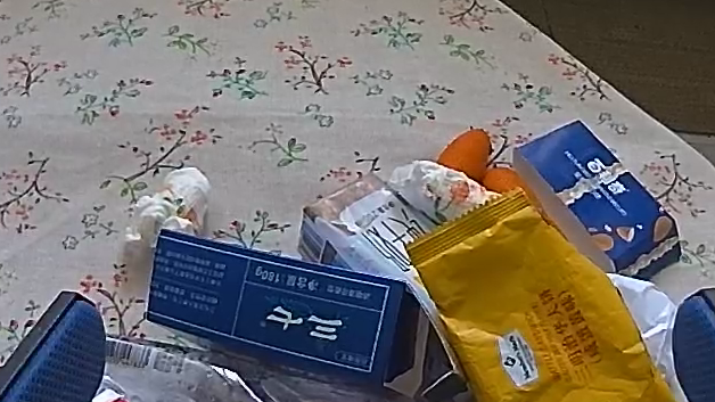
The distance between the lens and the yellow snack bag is 26.8 cm.
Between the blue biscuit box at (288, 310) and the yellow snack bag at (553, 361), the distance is 10.9 cm.
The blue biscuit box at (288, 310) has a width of 4.1 cm.
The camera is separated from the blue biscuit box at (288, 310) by 25.9 cm.
